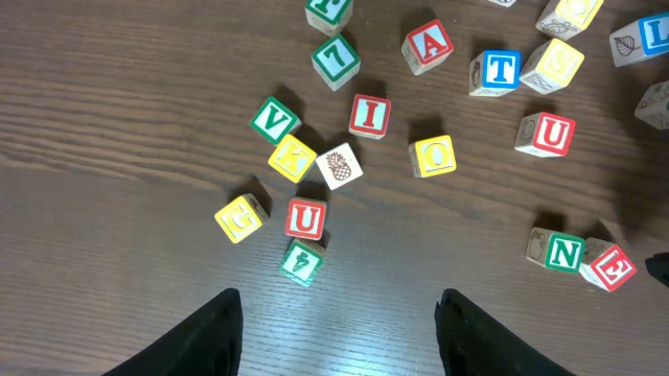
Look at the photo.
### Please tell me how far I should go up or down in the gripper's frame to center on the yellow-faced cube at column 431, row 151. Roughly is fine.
Down by 1 inch.

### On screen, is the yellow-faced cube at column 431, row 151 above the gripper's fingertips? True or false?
True.

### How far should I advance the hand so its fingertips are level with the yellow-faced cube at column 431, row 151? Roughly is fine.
Roughly 8 inches.

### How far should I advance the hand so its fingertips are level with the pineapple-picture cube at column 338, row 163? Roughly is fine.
Roughly 7 inches.

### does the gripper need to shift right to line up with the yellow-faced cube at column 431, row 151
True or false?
True.

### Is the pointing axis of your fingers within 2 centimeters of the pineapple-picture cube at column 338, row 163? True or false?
False.

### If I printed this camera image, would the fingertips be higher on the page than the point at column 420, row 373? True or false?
True.

